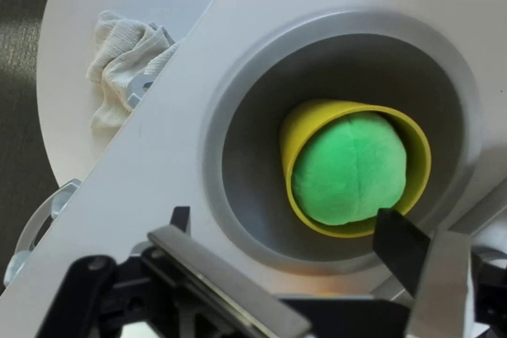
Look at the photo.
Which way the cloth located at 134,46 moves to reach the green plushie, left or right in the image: right.
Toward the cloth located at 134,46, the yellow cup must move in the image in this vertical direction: up.
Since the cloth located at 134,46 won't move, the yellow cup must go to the left in the image to meet it.
